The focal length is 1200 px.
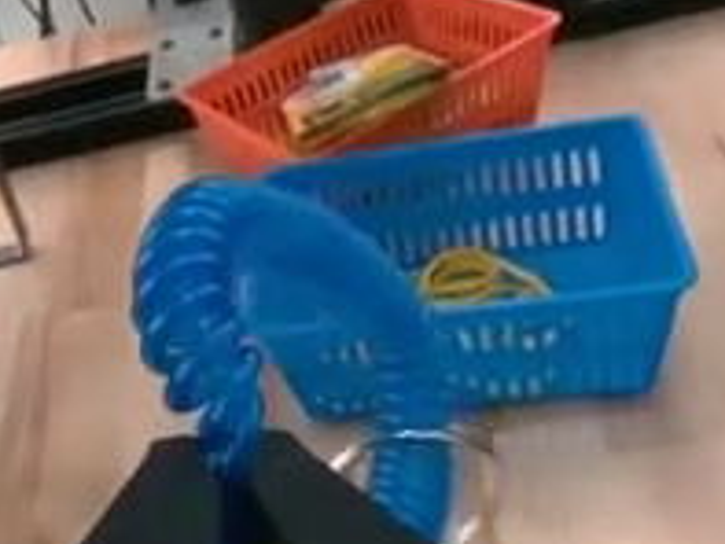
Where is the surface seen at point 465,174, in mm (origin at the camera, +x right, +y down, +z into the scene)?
(39, -40, 511)

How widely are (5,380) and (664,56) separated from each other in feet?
1.201

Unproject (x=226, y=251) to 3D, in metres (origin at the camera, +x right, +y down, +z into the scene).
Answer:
(-0.014, -0.002, 0.120)

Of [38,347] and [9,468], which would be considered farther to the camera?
[38,347]

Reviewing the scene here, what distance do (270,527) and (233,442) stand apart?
0.60 inches

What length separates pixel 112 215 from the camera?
0.615 m

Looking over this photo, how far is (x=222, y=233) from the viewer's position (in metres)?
0.120

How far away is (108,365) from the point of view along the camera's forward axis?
0.514m

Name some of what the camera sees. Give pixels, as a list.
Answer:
- blue coil (277, 336)

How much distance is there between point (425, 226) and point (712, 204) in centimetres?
11.9

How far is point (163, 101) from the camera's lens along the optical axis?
0.662 m

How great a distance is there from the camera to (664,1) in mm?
666

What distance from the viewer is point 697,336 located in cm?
47.2

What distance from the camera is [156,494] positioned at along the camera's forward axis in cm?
9.0

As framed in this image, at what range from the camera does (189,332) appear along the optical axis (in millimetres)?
110

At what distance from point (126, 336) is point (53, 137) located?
0.623 feet

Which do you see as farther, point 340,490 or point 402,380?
point 402,380

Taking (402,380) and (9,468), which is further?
(9,468)
